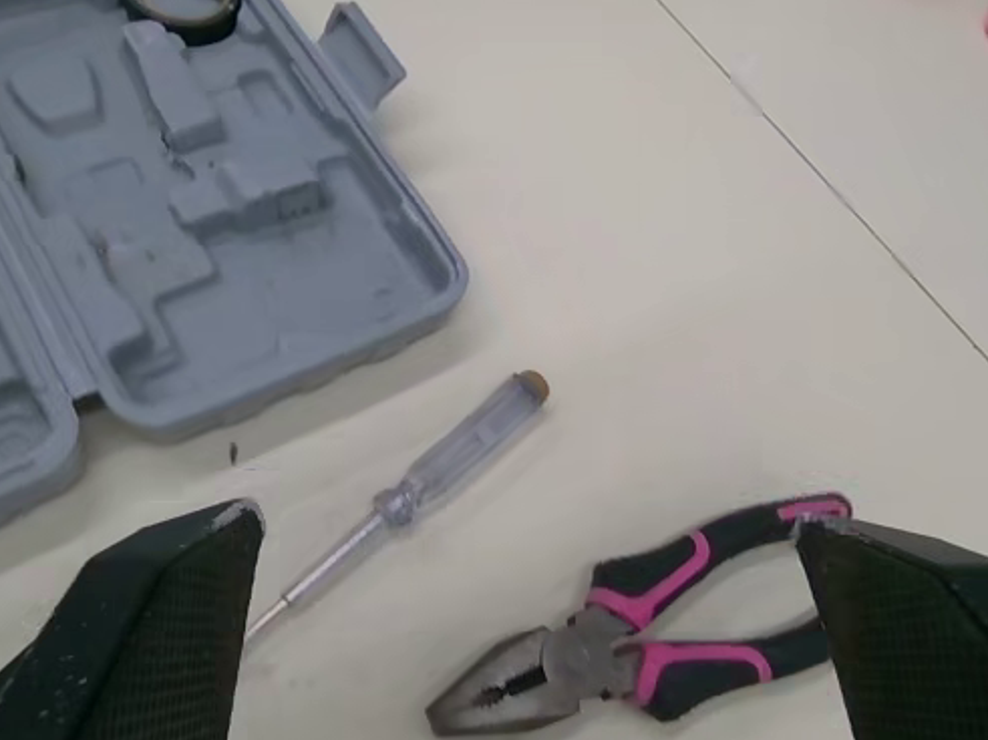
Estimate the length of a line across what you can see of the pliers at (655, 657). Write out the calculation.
Actual size ≈ 4.8 cm
Edges: (619, 559), (678, 717)
Size in pixels = √((678 - 619)² + (717 - 559)²) = 169 px
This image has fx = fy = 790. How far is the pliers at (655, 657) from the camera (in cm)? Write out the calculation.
Depth = focal length · actual size / size in pixels = 790 · 4.8 / 169 = 22.4 cm
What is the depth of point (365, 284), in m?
0.267
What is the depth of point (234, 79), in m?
0.287
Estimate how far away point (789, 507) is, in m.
0.258
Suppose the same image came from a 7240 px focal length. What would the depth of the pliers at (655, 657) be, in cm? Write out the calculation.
Depth = focal length · actual size / size in pixels = 7240 · 4.8 / 169 = 205.6 cm
